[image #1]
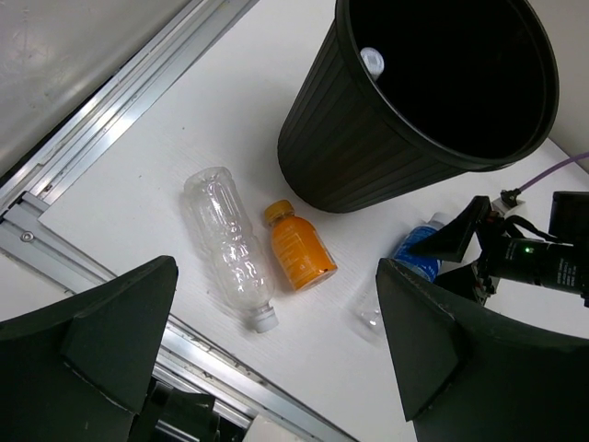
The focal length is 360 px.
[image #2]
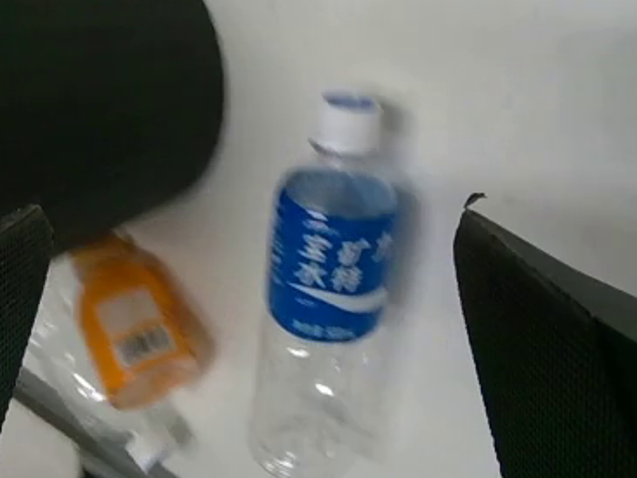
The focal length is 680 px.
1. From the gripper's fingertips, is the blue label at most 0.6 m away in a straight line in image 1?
yes
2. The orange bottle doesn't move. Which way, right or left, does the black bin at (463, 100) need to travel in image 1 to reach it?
left
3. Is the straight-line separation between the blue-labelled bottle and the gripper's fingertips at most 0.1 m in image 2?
no
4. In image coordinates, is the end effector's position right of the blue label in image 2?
no
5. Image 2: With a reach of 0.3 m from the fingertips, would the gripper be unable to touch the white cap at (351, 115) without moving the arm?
no
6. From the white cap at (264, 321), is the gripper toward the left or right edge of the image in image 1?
right
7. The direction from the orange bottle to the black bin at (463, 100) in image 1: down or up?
up
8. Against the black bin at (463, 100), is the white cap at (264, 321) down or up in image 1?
down
